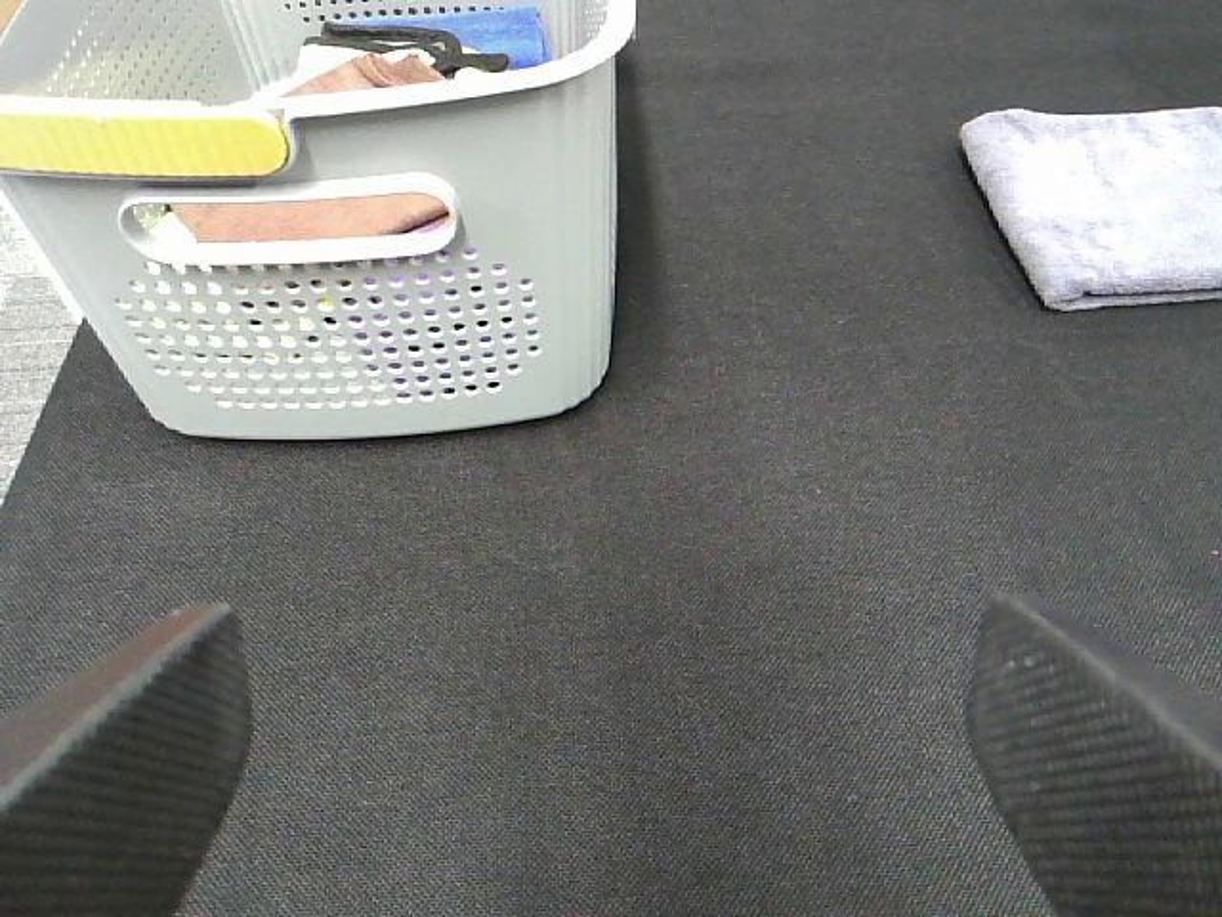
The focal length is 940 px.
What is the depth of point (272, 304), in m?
0.369
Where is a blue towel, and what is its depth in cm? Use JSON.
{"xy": [516, 42], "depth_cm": 57.9}
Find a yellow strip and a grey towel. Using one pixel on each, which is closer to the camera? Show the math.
Yellow strip: at (41, 142), depth ≈ 30.0 cm
Grey towel: at (1104, 201), depth ≈ 50.3 cm
Depths: 30.0 < 50.3
Answer: yellow strip
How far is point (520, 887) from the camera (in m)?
0.320
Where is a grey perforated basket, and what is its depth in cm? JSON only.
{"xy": [478, 323], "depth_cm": 38.7}
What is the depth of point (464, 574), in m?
0.397
